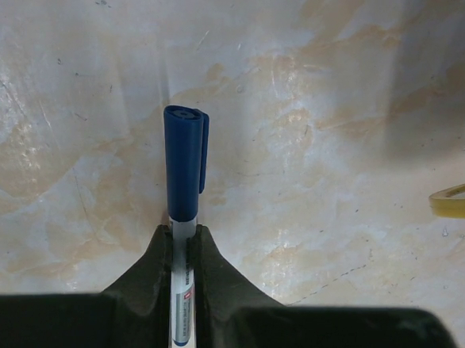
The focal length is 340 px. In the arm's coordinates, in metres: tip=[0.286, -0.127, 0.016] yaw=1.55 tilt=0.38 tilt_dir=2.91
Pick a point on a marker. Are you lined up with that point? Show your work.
Marker: pixel (186, 166)
Going straight down, the gripper lands at: (184, 234)
Offset right in the image ≈ -0.002 m
Offset up in the image ≈ 0.044 m
Image right, in the arm's axes = (cos(yaw), sin(yaw)) = (cos(1.55), sin(1.55)) = (0.021, 1.000)
Image up, in the arm's axes = (-sin(yaw), cos(yaw)) = (-1.000, 0.021)
Move = offset right · image right + offset up · image up = -0.002 · (0.021, 1.000) + 0.044 · (-1.000, 0.021) = (-0.044, -0.001) m
New position = tip + move = (0.286, -0.127) + (-0.044, -0.001) = (0.242, -0.128) m
Length of the move = √((-0.044)² + (-0.001)²) = 0.044 m
Lined up (within 0.02 m)? 0.044 ≥ 0.02, so no
